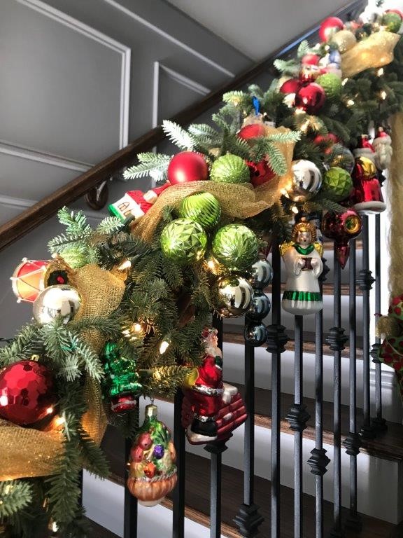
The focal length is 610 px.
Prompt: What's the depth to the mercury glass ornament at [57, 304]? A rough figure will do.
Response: About 90 cm from the camera.

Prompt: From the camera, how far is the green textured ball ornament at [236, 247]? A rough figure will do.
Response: Looks like 100 cm.

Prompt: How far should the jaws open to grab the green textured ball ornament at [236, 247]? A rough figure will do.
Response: Around 8 cm, I'd say.

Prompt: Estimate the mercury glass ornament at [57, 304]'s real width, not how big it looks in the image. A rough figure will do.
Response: roughly 7 cm

